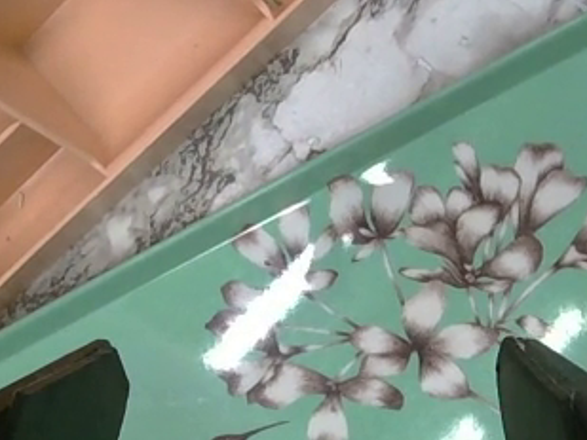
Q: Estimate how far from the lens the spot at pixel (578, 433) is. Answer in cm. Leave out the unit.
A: 9.6
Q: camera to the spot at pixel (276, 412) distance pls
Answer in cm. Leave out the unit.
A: 30.8
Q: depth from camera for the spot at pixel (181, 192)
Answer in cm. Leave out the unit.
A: 30.8
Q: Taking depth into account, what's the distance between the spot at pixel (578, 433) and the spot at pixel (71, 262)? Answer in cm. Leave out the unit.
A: 25.9
